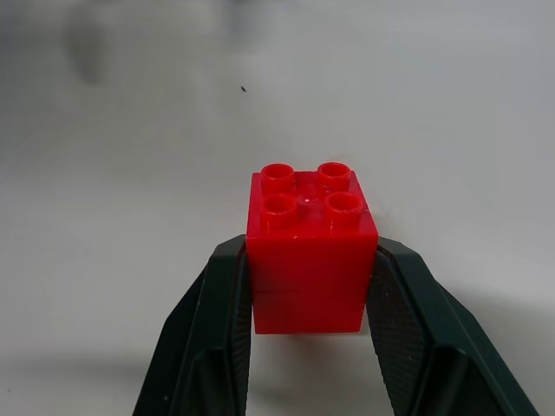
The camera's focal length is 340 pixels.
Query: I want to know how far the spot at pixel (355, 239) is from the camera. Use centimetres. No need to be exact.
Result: about 8cm
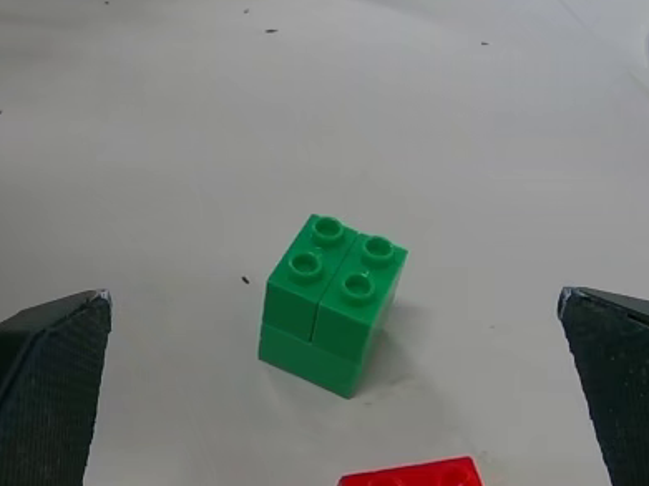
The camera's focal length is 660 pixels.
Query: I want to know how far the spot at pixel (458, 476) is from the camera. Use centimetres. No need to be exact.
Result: about 15cm
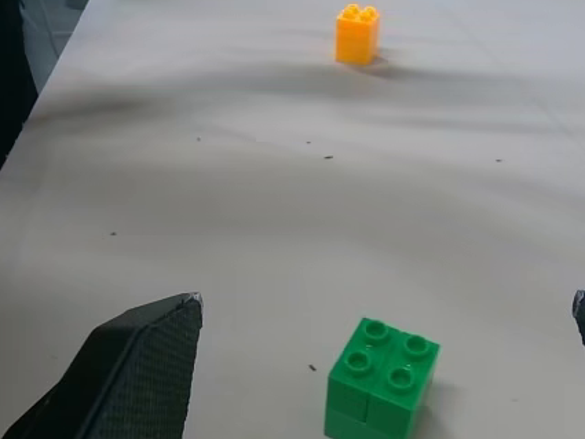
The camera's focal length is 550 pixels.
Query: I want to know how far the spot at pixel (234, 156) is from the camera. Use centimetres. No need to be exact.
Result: about 34cm
